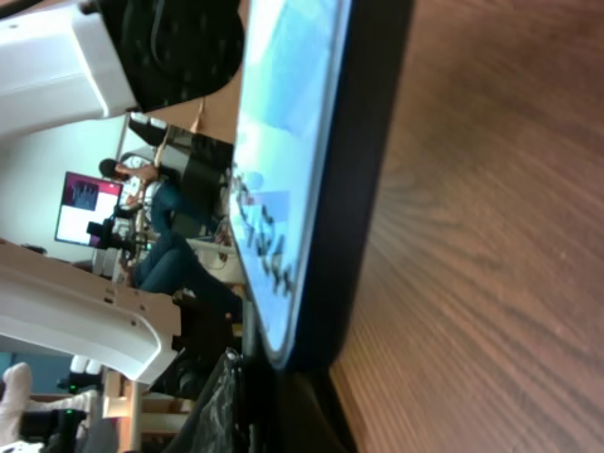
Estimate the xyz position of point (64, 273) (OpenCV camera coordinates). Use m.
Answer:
(-0.183, 0.036, 0.299)

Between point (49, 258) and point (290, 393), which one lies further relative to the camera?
point (49, 258)

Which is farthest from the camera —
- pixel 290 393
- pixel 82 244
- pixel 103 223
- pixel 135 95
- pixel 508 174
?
pixel 82 244

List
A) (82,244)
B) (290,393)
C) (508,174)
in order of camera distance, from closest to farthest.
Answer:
1. (290,393)
2. (508,174)
3. (82,244)

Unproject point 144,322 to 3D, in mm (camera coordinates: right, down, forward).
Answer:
(-126, 77, 317)

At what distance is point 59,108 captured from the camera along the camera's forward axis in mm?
201

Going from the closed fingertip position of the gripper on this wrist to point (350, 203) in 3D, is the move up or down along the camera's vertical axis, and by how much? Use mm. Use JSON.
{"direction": "up", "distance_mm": 37}

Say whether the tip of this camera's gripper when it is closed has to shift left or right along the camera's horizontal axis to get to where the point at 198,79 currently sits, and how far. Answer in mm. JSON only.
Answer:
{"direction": "left", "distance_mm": 45}

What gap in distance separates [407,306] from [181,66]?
0.25m

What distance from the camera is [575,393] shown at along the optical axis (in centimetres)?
22.4

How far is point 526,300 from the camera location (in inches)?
10.13

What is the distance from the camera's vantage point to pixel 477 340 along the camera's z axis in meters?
0.28

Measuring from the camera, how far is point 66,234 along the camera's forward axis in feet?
9.27

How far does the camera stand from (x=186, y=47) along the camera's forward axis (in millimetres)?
195

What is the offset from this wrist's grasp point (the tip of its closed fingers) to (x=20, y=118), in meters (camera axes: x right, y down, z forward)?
(-0.138, -0.090, 0.105)

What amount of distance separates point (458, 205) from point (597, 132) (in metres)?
0.10

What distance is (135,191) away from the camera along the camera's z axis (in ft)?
10.75

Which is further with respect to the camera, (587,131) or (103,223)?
(103,223)

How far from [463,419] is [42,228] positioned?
11.451ft

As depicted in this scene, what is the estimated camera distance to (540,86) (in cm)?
28.1

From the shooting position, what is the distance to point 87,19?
18.1cm

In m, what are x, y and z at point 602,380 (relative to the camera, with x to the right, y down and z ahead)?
(0.149, 0.077, 0.216)

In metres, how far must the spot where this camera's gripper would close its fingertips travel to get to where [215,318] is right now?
0.30

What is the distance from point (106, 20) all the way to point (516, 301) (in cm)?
27.7

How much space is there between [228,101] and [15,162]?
3116mm

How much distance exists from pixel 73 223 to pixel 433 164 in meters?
3.07

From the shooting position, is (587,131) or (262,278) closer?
(262,278)
